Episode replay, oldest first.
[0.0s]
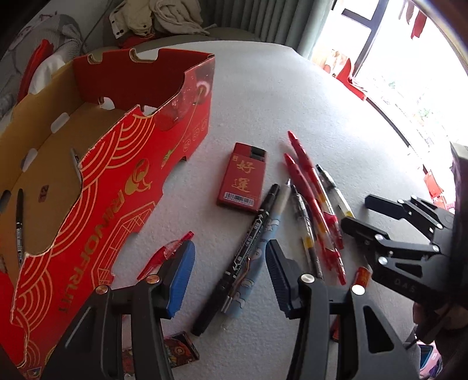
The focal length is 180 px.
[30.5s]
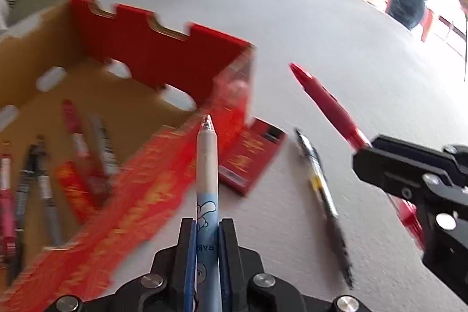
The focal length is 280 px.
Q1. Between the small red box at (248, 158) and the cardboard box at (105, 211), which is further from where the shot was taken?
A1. The small red box.

